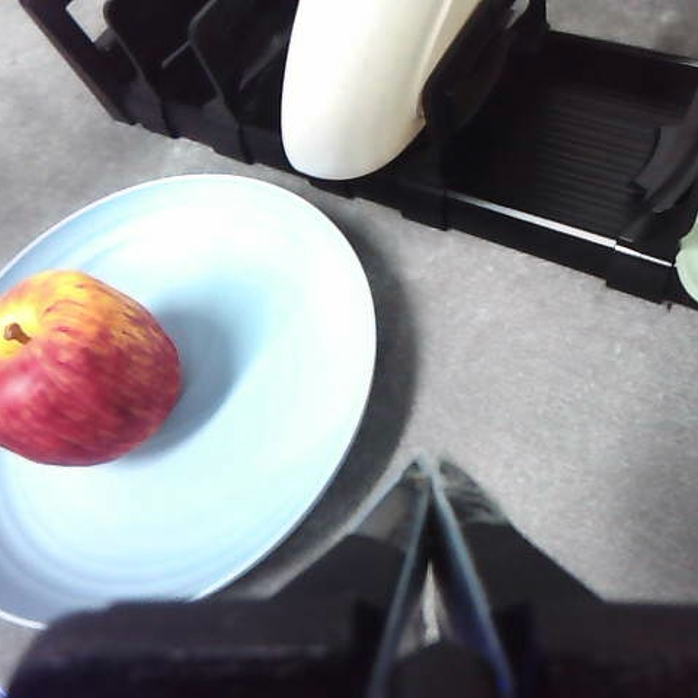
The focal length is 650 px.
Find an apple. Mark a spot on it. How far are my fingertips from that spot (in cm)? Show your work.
Where the fingertips would meet: at (431, 473), depth ≈ 13.4 cm
Apple: at (64, 370), depth ≈ 22.0 cm
Ahead = object depth - fingertip depth = 22.0 - 13.4 = 8.6 cm
Right of the fingertips ≈ -12.2 cm
Down from the fingertips ≈ -1.8 cm
Straight-line distance = √(ahead² + right² + down²) = √(8.6² + (-12.2)² + (-1.8)²) = 15.0 cm
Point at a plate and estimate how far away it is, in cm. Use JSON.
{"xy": [261, 364], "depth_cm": 28.1}
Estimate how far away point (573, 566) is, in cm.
22.8
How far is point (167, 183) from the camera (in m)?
0.310
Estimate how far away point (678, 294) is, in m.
0.258
